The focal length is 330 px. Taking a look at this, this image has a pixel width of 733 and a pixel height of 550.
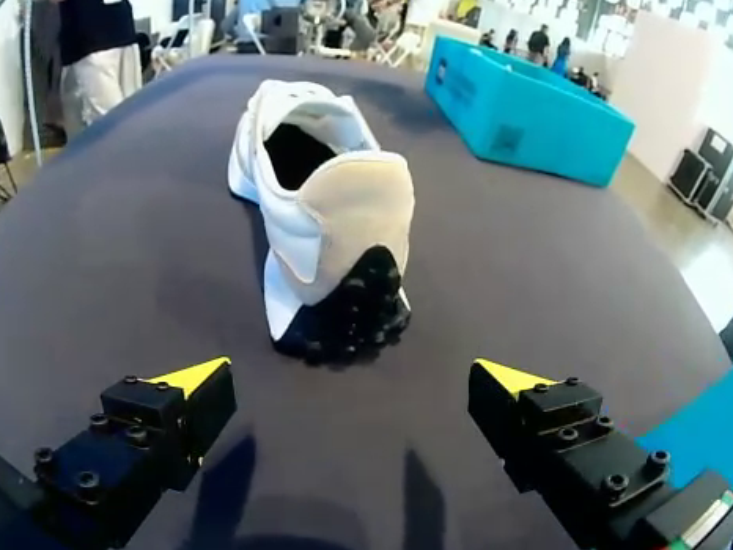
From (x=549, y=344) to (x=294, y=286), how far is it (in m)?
0.20

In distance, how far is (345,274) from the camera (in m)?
0.15

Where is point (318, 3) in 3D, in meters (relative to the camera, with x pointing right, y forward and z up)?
(-0.449, 2.413, 2.638)

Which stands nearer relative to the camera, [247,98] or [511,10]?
[247,98]

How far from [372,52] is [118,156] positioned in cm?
266.0

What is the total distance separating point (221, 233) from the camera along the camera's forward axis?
25.8 centimetres

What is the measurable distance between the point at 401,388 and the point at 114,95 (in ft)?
4.57

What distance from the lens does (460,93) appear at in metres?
0.48

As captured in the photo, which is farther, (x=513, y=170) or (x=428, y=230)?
(x=513, y=170)

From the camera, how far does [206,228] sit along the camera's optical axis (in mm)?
259

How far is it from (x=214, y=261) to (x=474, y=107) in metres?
0.42

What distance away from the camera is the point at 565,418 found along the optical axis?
65mm

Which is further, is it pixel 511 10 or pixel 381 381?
pixel 511 10

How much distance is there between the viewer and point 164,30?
2662mm

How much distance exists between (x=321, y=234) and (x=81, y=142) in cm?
48.4

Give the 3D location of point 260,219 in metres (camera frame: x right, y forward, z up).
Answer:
(-0.093, 0.278, 0.048)

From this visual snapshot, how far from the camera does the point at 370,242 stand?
14.8 centimetres

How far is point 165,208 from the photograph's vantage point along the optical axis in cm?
26.7

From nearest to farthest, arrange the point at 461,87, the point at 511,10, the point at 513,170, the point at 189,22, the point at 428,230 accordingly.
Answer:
the point at 428,230 < the point at 513,170 < the point at 461,87 < the point at 189,22 < the point at 511,10

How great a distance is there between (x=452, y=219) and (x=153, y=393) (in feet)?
1.00

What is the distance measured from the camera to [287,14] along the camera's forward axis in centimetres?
199.3

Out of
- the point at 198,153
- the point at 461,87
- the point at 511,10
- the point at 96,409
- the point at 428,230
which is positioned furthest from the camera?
the point at 511,10

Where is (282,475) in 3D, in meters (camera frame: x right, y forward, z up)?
(-0.042, 0.147, -0.107)
